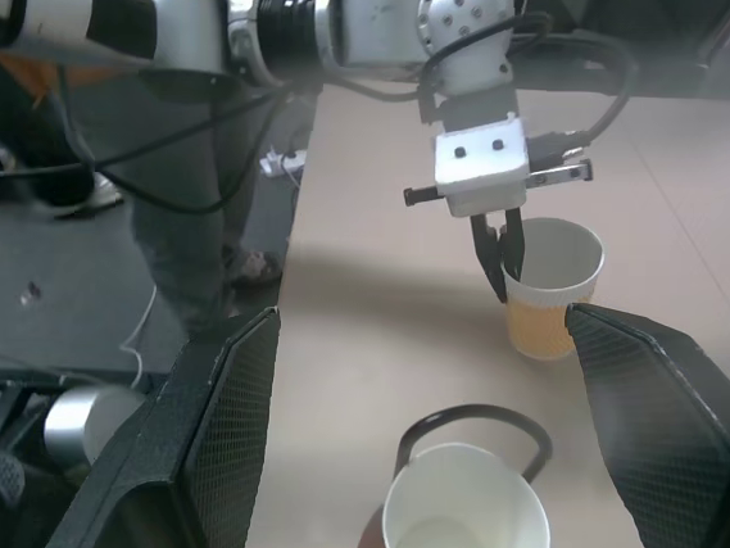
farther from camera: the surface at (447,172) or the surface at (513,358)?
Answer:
surface at (513,358)
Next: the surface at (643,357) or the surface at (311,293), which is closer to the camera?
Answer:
surface at (643,357)
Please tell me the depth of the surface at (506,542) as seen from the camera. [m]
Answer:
0.268
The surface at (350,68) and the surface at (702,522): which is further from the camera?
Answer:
surface at (350,68)
